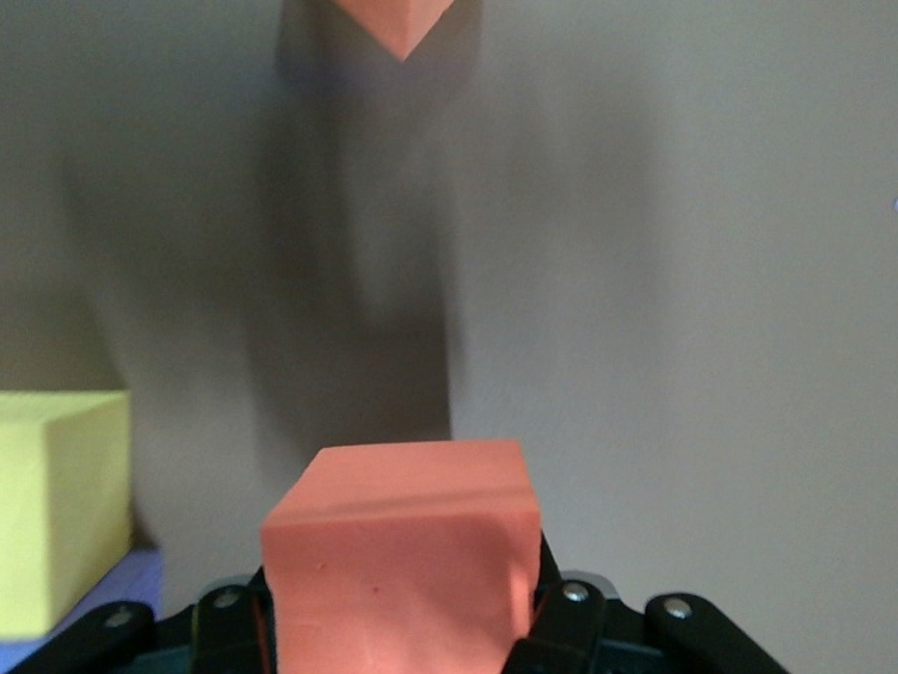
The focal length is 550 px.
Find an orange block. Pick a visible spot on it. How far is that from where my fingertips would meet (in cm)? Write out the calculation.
Where the fingertips would meet: pixel (416, 537), depth ≈ 16.4 cm
Orange block: pixel (400, 548), depth ≈ 11.4 cm
Forward = object depth − fingertip depth = 11.4 − 16.4 = -5.0 cm
Right of the fingertips ≈ 0.0 cm
Down from the fingertips ≈ -1.6 cm
Straight-line distance = √(forward² + right² + down²) = √((-5.0)² + 0.0² + (-1.6)²) = 5.2 cm
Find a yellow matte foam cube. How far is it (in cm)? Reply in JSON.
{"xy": [63, 441], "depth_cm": 16.9}
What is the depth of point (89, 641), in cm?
9.8
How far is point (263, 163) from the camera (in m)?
0.220
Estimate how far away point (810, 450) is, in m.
0.268
